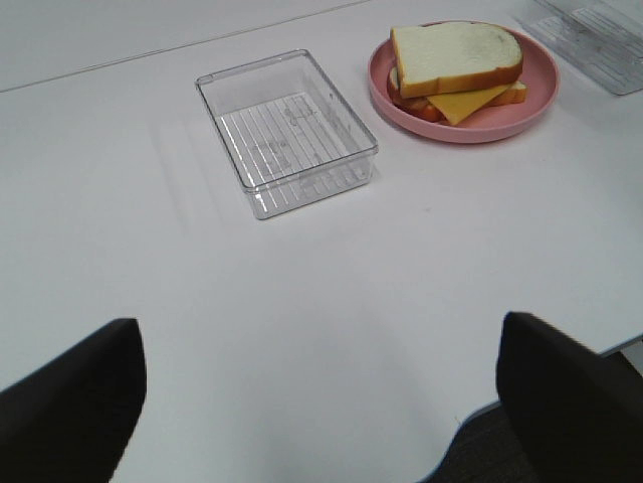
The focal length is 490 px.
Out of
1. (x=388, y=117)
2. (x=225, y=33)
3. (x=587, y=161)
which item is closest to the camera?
(x=587, y=161)

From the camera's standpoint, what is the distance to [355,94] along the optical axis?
593 mm

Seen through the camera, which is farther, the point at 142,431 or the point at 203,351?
the point at 203,351

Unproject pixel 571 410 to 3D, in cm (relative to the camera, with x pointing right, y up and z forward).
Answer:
(4.6, -3.5, 9.2)

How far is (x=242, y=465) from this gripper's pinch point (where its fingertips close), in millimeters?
255

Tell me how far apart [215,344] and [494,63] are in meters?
0.400

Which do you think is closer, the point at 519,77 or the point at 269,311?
the point at 269,311

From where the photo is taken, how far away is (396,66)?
1.939 ft

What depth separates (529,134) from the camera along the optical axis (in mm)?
533

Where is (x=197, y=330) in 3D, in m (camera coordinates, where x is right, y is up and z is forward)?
(-0.098, -0.089, 0.400)

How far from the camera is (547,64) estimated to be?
56.4 centimetres

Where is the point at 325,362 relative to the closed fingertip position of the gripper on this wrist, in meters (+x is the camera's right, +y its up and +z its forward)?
(0.004, -0.077, 0.256)

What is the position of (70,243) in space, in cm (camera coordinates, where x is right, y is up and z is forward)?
(-23.1, -2.2, 46.5)

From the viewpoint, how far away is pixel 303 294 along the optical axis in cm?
41.7

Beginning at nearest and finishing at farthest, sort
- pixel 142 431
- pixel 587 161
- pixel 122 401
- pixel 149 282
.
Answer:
1. pixel 122 401
2. pixel 142 431
3. pixel 149 282
4. pixel 587 161

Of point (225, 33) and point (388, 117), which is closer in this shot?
point (388, 117)

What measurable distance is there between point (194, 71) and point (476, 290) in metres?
0.445

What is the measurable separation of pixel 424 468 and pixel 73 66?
0.630 m

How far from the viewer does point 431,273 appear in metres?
0.425

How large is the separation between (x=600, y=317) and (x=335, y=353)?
0.686 feet

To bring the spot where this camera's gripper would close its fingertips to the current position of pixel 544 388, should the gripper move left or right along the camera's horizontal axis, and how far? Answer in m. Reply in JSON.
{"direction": "right", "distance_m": 0.045}

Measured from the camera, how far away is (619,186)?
478mm

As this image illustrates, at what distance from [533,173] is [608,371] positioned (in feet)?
1.452

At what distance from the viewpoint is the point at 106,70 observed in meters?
0.649

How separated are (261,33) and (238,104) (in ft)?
0.544

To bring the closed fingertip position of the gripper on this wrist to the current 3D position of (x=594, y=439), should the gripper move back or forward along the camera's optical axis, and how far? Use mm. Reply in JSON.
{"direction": "back", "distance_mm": 36}

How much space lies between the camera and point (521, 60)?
1.764ft
